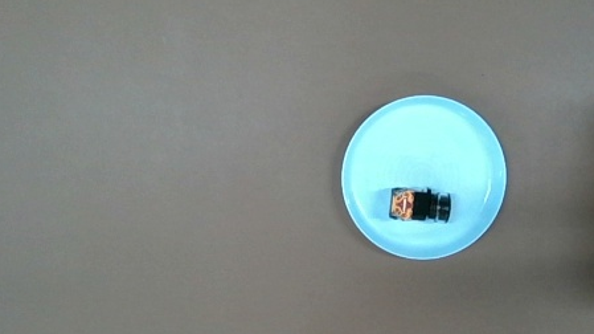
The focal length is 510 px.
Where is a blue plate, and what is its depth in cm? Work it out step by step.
Position in the image: (420, 142)
Edge pixels: (341, 177), (506, 177)
Size in the image = 506 - 341 = 165 px
Real size ≈ 18.6 cm
Depth = focal length * real size / size in the image = 510 * 18.6 / 165 = 57.5 cm
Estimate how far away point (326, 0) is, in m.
0.584
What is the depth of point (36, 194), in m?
0.610
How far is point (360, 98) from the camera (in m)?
0.593
